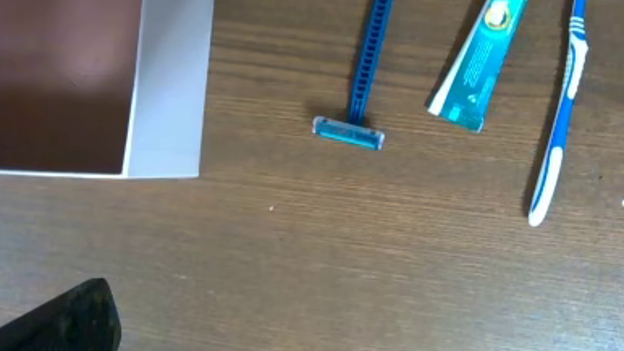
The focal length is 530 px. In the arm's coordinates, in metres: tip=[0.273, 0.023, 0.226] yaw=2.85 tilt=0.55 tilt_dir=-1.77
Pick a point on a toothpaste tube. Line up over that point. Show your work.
Toothpaste tube: pixel (497, 12)
Where the gripper would land: (389, 217)
Error right in the picture ~ 0.065 m
Error up in the picture ~ 0.126 m
Picture right, in the arm's axes = (cos(yaw), sin(yaw)) = (cos(2.85), sin(2.85)) = (-0.958, 0.287)
Picture up, in the arm's axes = (-sin(yaw), cos(yaw)) = (-0.287, -0.958)
Move = error right * picture right + error up * picture up = 0.065 * (-0.958, 0.287) + 0.126 * (-0.287, -0.958) = (-0.098, -0.102) m
New position = tip + move = (0.273, 0.023) + (-0.098, -0.102) = (0.175, -0.079) m
Distance to move = sqrt((-0.098)**2 + (-0.102)**2) = 0.141 m
Lined up to begin with (within 0.02 m)? 0.141 >= 0.02, so no
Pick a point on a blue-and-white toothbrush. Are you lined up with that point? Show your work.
Blue-and-white toothbrush: pixel (571, 70)
Where the gripper would land: (389, 217)
Error right in the picture ~ 0.111 m
Error up in the picture ~ 0.092 m
Picture right, in the arm's axes = (cos(yaw), sin(yaw)) = (cos(2.85), sin(2.85)) = (-0.958, 0.287)
Picture up, in the arm's axes = (-sin(yaw), cos(yaw)) = (-0.287, -0.958)
Move = error right * picture right + error up * picture up = 0.111 * (-0.958, 0.287) + 0.092 * (-0.287, -0.958) = (-0.133, -0.056) m
New position = tip + move = (0.273, 0.023) + (-0.133, -0.056) = (0.140, -0.033) m
Distance to move = sqrt((-0.133)**2 + (-0.056)**2) = 0.144 m
Lined up (within 0.02 m)? 0.144 >= 0.02, so no
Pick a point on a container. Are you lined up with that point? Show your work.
Container: pixel (170, 20)
Where the gripper would land: (389, 217)
Error right in the picture ~ -0.119 m
Error up in the picture ~ 0.109 m
Picture right, in the arm's axes = (cos(yaw), sin(yaw)) = (cos(2.85), sin(2.85)) = (-0.958, 0.287)
Picture up, in the arm's axes = (-sin(yaw), cos(yaw)) = (-0.287, -0.958)
Move = error right * picture right + error up * picture up = -0.119 * (-0.958, 0.287) + 0.109 * (-0.287, -0.958) = (0.083, -0.139) m
New position = tip + move = (0.273, 0.023) + (0.083, -0.139) = (0.356, -0.116) m
Distance to move = sqrt(0.083**2 + (-0.139)**2) = 0.162 m
Lined up (within 0.02 m)? 0.162 >= 0.02, so no
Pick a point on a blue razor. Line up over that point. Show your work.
Blue razor: pixel (364, 62)
Where the gripper would land: (389, 217)
Error right in the picture ~ -0.017 m
Error up in the picture ~ 0.098 m
Picture right, in the arm's axes = (cos(yaw), sin(yaw)) = (cos(2.85), sin(2.85)) = (-0.958, 0.287)
Picture up, in the arm's axes = (-sin(yaw), cos(yaw)) = (-0.287, -0.958)
Move = error right * picture right + error up * picture up = -0.017 * (-0.958, 0.287) + 0.098 * (-0.287, -0.958) = (-0.012, -0.099) m
New position = tip + move = (0.273, 0.023) + (-0.012, -0.099) = (0.261, -0.076) m
Distance to move = sqrt((-0.012)**2 + (-0.099)**2) = 0.100 m
Lined up to begin with (within 0.02 m)? 0.100 >= 0.02, so no
